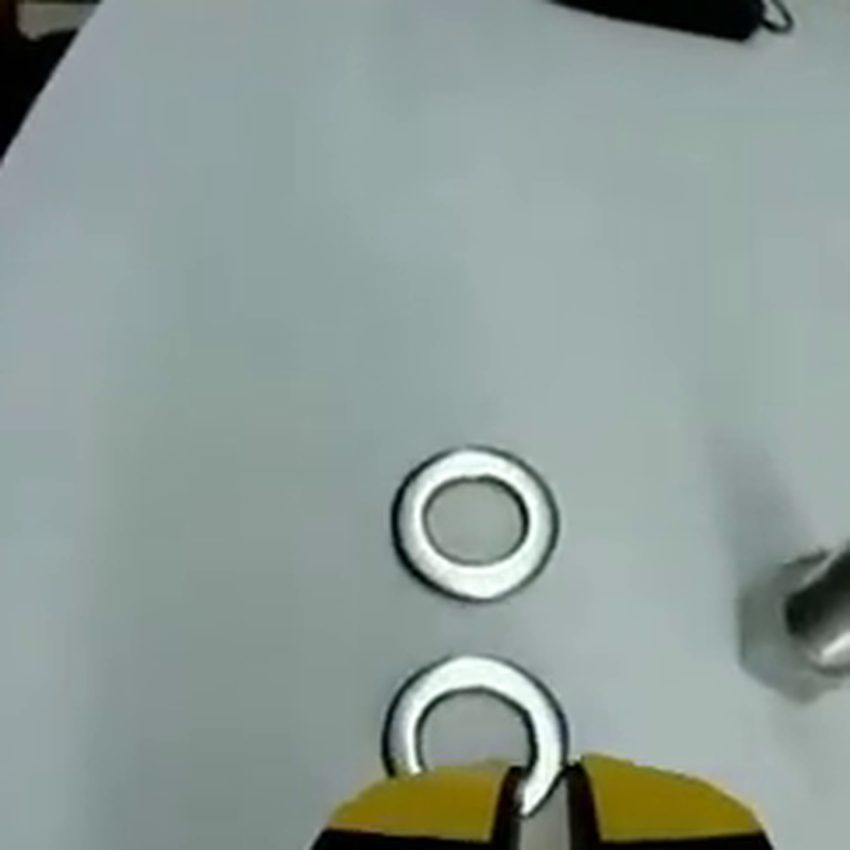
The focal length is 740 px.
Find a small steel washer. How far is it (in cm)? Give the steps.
Position in the image: (480, 585)
Edges: (420, 467), (531, 579)
Size in the image = sqrt((531 - 420)^2 + (579 - 467)^2) = 158 px
Actual size ≈ 3.6 cm
Depth = focal length * actual size / size in the image = 740 * 3.6 / 158 = 16.9 cm
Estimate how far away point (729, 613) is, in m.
0.157
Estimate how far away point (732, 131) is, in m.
0.267
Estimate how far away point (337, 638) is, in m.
0.146
